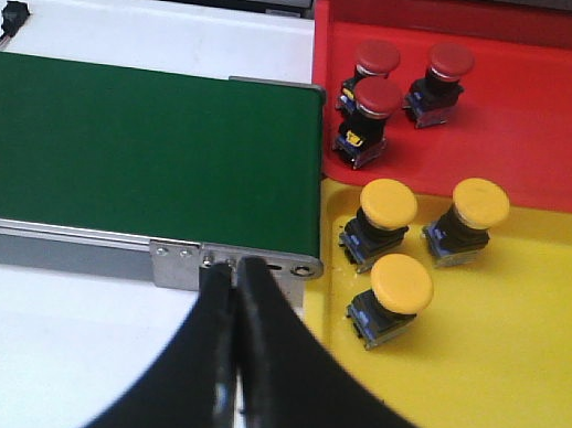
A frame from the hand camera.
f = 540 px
Q: Suppose the photo fades out column by column, beginning on the left. Is the yellow button at column 403, row 286 gone before the middle of the picture?
A: no
Q: To keep the red tray at column 518, row 128 in view, which half of the photo should you cover, the left or right?
A: left
